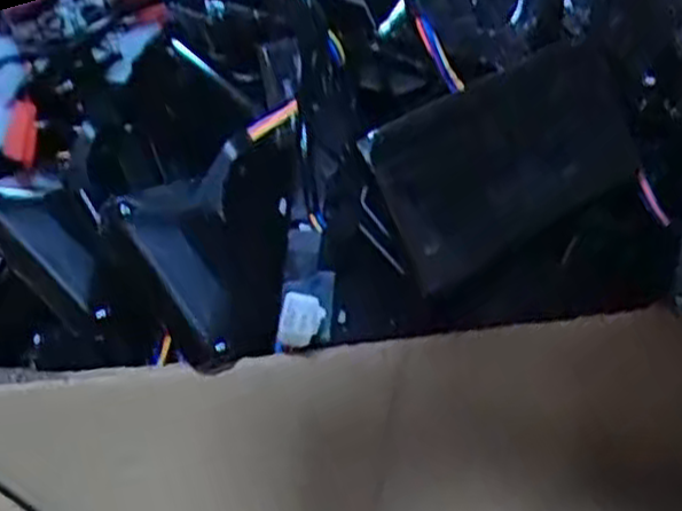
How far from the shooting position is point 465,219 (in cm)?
46.7

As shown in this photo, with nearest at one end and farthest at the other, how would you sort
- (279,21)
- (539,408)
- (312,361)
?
(312,361) → (539,408) → (279,21)

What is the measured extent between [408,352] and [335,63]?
168mm

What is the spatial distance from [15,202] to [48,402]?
0.107 m

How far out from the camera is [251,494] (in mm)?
462

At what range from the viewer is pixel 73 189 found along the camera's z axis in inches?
19.38

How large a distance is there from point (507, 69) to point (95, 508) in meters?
0.314

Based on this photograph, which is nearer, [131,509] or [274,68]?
[131,509]

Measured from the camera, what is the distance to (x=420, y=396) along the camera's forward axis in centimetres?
46.0

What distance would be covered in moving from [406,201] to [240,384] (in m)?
0.121

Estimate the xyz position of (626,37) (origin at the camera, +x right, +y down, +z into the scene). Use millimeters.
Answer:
(167, -128, 523)

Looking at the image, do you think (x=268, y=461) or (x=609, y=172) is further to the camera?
(x=609, y=172)

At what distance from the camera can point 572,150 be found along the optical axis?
49.9cm

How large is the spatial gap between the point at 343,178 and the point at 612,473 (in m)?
0.227

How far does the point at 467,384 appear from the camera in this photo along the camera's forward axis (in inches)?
18.27

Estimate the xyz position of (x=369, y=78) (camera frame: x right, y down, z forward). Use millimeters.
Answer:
(17, -108, 549)

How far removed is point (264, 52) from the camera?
49.7 cm

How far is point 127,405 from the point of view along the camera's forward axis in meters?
0.427

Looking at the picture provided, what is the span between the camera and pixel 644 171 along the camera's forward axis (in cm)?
51.1

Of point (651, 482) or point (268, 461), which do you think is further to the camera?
point (651, 482)

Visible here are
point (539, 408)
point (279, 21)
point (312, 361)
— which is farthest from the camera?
point (279, 21)

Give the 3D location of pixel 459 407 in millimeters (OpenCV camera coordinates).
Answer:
(61, 79, 468)

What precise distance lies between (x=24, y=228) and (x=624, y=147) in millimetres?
325
